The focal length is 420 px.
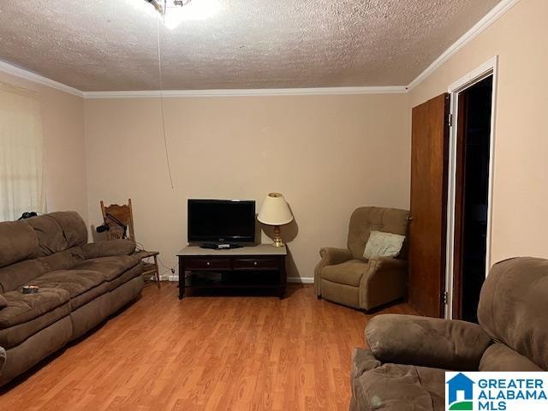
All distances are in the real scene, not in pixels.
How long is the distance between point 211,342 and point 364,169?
2743 millimetres

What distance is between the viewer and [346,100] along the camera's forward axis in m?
4.95

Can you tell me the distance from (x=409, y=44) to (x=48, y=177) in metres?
3.83

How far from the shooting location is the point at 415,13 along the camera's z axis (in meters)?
2.61

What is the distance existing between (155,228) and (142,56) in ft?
7.70

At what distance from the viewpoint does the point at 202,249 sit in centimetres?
475

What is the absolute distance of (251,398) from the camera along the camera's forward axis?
254 cm

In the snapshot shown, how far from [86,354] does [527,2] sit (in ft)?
12.1

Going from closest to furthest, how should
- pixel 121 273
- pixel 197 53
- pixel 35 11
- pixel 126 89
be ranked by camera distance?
pixel 35 11
pixel 197 53
pixel 121 273
pixel 126 89

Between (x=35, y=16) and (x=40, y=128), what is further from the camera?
(x=40, y=128)

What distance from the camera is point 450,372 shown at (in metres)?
1.86

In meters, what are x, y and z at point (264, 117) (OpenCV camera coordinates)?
(-0.12, -1.06, 5.04)

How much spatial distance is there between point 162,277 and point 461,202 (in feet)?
11.9

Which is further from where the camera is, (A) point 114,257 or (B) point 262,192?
(B) point 262,192

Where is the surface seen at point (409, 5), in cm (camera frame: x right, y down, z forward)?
(81, -119, 248)

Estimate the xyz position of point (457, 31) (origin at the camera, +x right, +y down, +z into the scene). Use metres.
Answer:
(1.30, -1.24, 2.95)

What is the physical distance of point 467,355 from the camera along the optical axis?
1.96 meters

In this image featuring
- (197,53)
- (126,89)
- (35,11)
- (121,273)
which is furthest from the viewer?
(126,89)

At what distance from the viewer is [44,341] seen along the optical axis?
2.88m

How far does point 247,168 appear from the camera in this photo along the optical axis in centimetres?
512

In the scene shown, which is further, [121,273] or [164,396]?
[121,273]

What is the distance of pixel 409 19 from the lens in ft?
8.88

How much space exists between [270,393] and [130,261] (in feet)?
7.54
